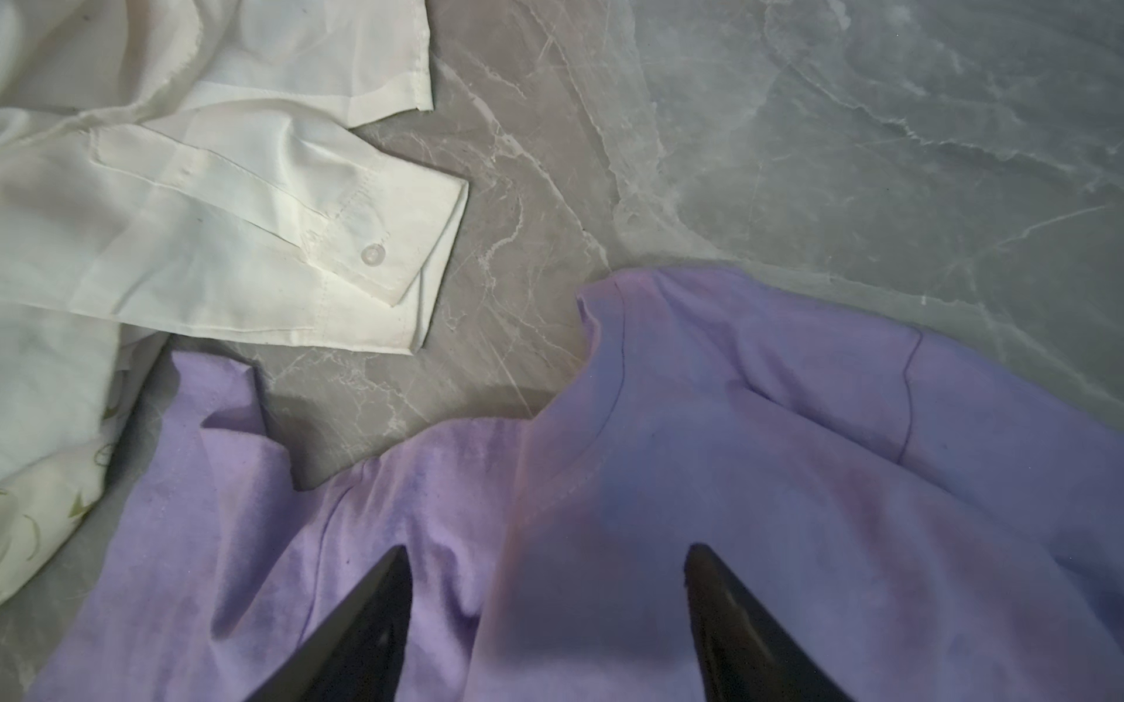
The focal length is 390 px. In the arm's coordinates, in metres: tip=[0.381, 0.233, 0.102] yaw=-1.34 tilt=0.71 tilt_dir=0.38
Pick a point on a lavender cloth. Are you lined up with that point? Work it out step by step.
Lavender cloth: pixel (899, 491)
Spot straight below the gripper: (570, 504)
Error right in the picture ≈ 0.128 m
Error up in the picture ≈ 0.008 m
Picture right, in the arm's axes = (cos(yaw), sin(yaw)) = (cos(-1.34), sin(-1.34)) = (0.229, -0.973)
Picture up, in the arm's axes = (-sin(yaw), cos(yaw)) = (0.973, 0.229)
Move = error right * picture right + error up * picture up = 0.128 * (0.229, -0.973) + 0.008 * (0.973, 0.229) = (0.037, -0.123) m
Goal = tip + move = (0.381, 0.233) + (0.037, -0.123) = (0.418, 0.110) m
Distance to move = sqrt(0.037^2 + (-0.123)^2) = 0.128 m
Lined up (within 0.02 m)? 0.128 >= 0.02, so no
